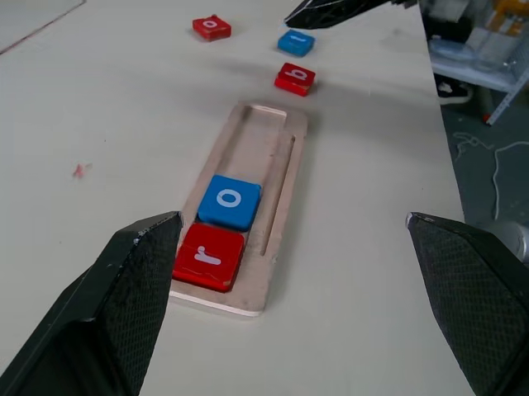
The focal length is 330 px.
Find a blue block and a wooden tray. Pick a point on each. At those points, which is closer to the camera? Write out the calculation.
Blue block: pixel (230, 201), depth ≈ 18.9 cm
Wooden tray: pixel (258, 148), depth ≈ 23.1 cm
Compare the depths: 18.9 < 23.1
Closer to the camera: blue block
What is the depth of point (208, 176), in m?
0.204
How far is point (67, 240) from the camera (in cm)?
17.0
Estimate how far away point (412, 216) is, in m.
0.096
